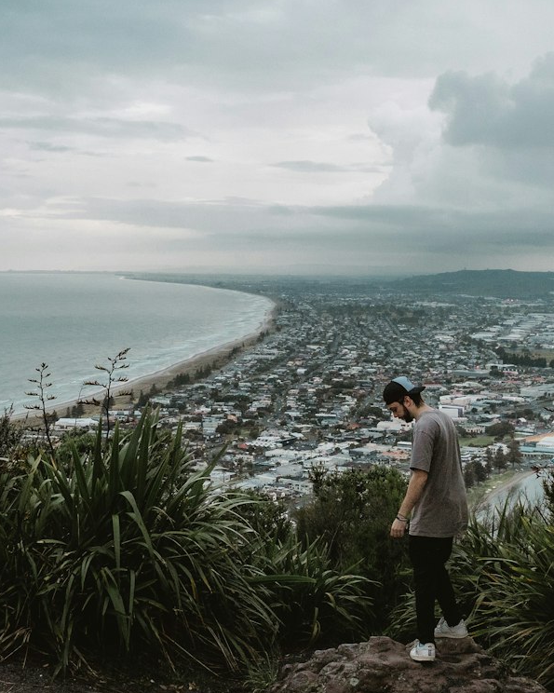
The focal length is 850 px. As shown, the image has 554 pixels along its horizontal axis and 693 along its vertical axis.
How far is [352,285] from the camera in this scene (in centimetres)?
6472

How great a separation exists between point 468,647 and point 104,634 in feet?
8.13

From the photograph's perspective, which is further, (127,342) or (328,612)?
(127,342)

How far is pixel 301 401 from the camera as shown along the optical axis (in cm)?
2009

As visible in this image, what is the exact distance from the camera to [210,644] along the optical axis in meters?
6.31

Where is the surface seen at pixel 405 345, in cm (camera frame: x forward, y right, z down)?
(2883, 436, -5)

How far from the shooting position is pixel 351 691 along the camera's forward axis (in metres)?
4.93

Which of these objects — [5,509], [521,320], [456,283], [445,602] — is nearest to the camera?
[445,602]

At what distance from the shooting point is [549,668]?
5.46 meters

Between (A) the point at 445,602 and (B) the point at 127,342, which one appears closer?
(A) the point at 445,602

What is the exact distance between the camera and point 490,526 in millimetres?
7718

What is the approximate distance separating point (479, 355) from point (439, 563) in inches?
839

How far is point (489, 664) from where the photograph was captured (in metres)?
5.16

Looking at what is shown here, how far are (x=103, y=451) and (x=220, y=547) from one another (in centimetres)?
120

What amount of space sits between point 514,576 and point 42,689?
3351mm

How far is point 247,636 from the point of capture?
21.2 ft

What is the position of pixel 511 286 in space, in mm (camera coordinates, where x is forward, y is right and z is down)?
(38692, 10743, -2748)

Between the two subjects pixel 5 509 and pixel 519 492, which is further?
pixel 519 492

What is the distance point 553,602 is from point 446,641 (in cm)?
82

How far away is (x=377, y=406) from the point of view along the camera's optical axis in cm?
2046

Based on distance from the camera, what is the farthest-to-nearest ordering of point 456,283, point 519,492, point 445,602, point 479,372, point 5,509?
point 456,283 > point 479,372 > point 519,492 > point 5,509 > point 445,602

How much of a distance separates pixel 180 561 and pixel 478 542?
104 inches

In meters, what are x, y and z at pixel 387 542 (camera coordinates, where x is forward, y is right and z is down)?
(8.40, 1.08, 1.90)
